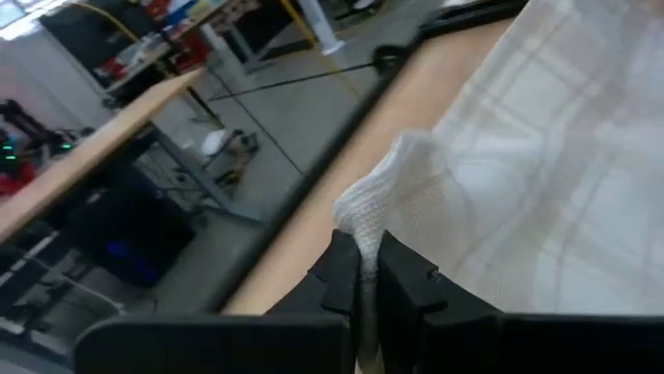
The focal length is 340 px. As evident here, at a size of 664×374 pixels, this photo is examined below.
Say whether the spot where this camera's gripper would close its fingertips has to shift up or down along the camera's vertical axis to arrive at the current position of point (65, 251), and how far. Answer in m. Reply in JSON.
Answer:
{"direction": "down", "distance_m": 0.382}

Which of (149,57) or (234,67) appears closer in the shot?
(149,57)

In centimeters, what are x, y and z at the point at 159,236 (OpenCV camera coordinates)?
(-127.5, 32.5, 242.7)

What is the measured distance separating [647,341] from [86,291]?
3.12 metres

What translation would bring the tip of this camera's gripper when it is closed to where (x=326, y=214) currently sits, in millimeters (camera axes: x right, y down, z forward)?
(-21, 11, 330)

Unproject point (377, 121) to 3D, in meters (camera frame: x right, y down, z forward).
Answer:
(0.069, -0.115, 0.549)

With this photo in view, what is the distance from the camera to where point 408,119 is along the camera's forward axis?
50.2 cm

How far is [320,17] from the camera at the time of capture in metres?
3.49

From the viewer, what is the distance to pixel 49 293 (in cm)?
233.6

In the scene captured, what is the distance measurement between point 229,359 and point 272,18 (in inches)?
168.69

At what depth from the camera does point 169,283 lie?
2.40m

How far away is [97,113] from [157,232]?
1661mm

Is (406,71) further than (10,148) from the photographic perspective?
No

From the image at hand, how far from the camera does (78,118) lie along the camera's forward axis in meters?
3.15

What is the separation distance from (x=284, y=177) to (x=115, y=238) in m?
1.24

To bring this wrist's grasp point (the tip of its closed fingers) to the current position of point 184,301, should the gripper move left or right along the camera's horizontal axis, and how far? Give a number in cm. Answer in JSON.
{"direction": "left", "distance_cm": 98.6}

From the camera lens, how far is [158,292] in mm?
2387

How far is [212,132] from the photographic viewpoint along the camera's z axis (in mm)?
3443

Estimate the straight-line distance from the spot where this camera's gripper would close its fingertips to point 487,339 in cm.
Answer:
7.0

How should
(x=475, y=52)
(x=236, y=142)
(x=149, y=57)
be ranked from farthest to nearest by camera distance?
(x=236, y=142) > (x=149, y=57) > (x=475, y=52)

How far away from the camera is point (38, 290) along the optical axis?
2305 mm

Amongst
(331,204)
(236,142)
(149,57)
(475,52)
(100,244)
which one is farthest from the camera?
(236,142)

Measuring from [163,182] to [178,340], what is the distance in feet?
10.25

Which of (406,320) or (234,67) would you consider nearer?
(406,320)

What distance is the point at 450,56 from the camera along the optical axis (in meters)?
0.58

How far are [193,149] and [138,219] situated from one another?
1202 millimetres

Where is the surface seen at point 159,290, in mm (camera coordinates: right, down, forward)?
(-1264, 711, 2402)
